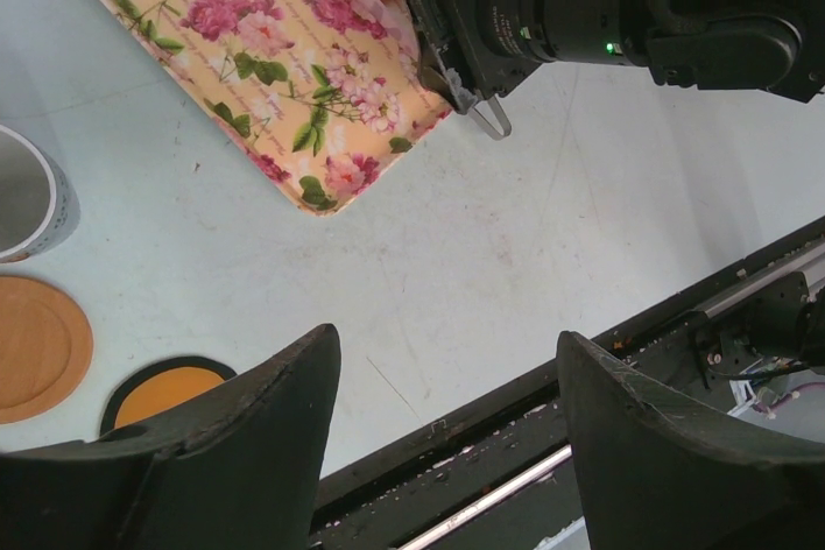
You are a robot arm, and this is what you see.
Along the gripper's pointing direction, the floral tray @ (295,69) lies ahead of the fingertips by 28 centimetres.
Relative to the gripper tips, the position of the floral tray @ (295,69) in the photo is higher.
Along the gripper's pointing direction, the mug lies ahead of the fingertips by 15 centimetres.
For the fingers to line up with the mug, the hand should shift 26 centimetres to the left.
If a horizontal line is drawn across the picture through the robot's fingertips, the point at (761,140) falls above it.
